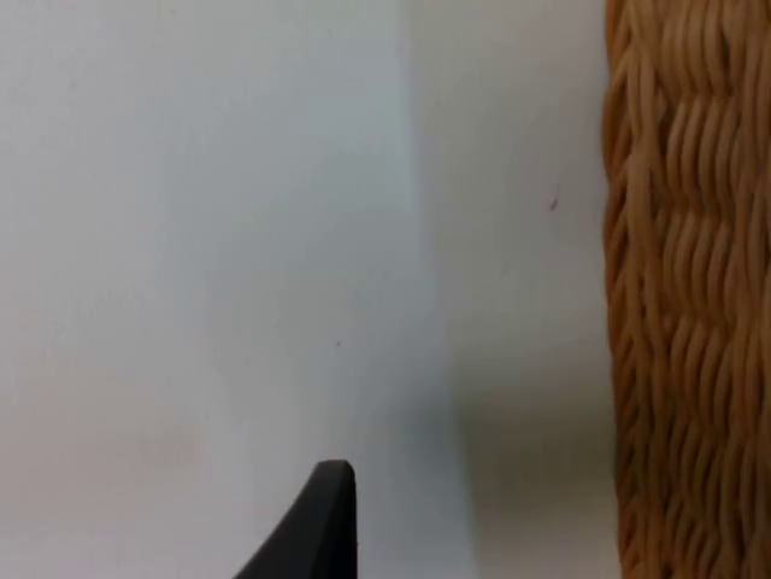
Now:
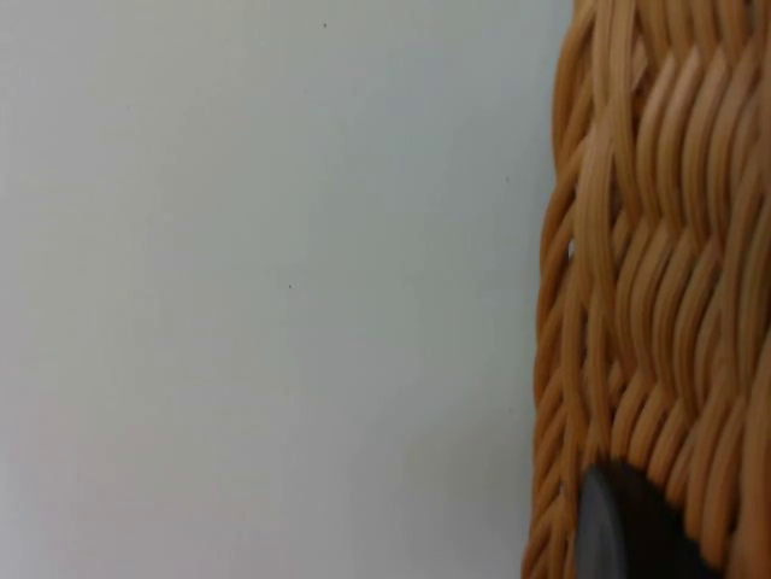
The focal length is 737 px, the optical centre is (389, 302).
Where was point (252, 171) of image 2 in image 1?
out of view
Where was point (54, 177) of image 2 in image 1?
out of view
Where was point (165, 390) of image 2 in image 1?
out of view
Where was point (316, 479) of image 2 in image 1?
out of view
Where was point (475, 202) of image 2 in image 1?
[302, 390]
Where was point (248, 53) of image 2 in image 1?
out of view
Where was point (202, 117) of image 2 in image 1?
out of view
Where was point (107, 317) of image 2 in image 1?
out of view
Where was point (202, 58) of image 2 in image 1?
out of view
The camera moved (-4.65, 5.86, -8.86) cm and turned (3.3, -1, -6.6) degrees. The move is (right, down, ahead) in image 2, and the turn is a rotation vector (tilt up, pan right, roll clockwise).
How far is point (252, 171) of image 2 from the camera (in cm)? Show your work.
Same point in image 1: out of view, so can't triangulate
Depth by eye ≈ 20.6 cm
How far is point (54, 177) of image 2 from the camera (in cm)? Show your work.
Same point in image 1: out of view, so can't triangulate
Depth by eye ≈ 18.3 cm
